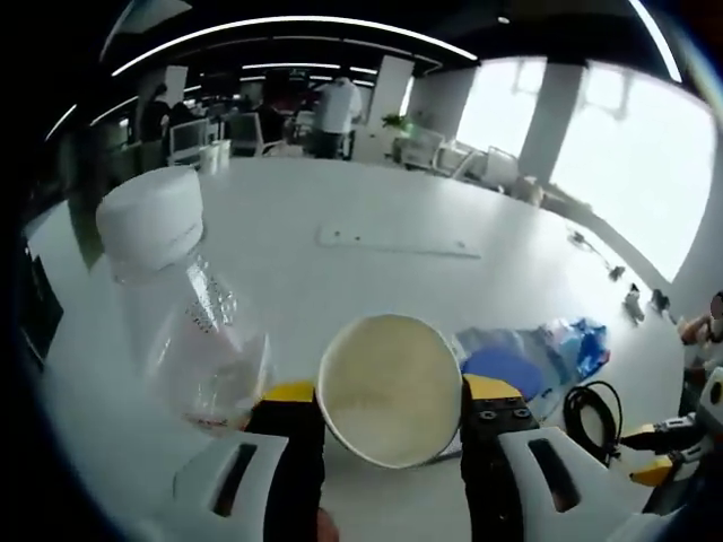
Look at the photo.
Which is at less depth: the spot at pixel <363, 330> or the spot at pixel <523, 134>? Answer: That would be the spot at pixel <363, 330>.
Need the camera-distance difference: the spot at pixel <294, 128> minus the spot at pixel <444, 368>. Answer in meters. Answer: by 2.51m
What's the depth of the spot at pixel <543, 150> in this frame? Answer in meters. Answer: The depth is 2.06m.
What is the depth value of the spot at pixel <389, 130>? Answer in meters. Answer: 2.90m, roughly.
